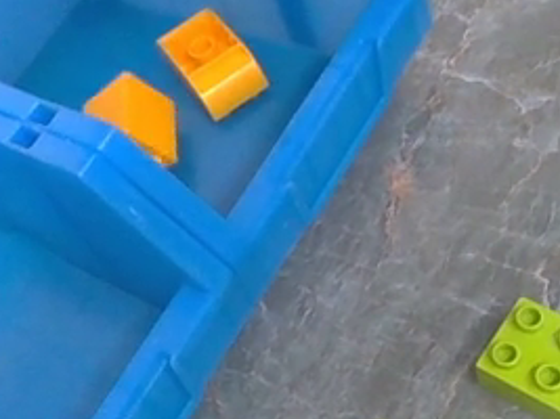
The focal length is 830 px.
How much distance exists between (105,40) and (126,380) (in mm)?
246

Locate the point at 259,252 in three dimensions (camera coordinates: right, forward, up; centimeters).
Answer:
(-0.8, 31.2, -1.6)

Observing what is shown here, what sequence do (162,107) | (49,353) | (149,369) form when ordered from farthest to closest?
(162,107)
(49,353)
(149,369)

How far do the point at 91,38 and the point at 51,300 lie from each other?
170mm

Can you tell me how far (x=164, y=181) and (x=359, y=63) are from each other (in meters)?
0.106

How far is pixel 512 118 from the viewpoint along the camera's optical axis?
0.370 m

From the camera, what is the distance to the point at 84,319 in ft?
1.203

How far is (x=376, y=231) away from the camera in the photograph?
35.7cm

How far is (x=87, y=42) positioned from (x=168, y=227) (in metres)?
0.225

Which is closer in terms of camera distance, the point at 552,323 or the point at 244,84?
the point at 552,323

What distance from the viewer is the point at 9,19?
45.3 cm

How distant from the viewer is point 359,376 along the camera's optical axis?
32.4 centimetres

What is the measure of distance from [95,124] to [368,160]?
14.5 centimetres

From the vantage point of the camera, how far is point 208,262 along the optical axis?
294mm

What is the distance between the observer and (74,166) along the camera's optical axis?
26.8 centimetres

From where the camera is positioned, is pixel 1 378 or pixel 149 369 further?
pixel 1 378

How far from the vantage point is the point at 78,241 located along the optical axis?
34.3 centimetres

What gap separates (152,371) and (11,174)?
0.095m

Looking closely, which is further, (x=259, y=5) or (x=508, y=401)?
(x=259, y=5)

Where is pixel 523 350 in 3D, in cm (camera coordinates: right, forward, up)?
(8.4, 29.4, -4.9)

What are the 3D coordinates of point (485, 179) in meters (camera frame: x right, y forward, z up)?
(0.085, 0.357, 0.012)

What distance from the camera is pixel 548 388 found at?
28.0 cm

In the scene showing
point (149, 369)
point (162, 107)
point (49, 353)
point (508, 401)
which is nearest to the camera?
point (149, 369)
